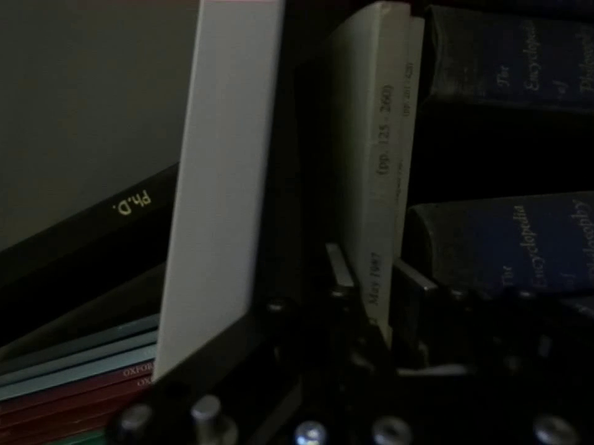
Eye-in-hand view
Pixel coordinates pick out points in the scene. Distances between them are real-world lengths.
Between pixel (507, 204) and pixel (244, 127), how far is it?
5.6 inches
In terms of distance from the camera, does pixel (507, 204) exceed pixel (244, 127)? (Y/N)
Y
What depth does the camera see pixel (583, 274) at?
7.7 inches
Estimate depth: pixel (497, 91).
8.0 inches
Depth to pixel (18, 366), please.
9.1 inches
Has pixel (237, 102) got more than 3 inches of space between it and the camera? (Y/N)
Y
Depth of pixel (259, 101) from the viewer?
4.7 inches
how far apart pixel (259, 101) and pixel (18, 366)
8.5 inches
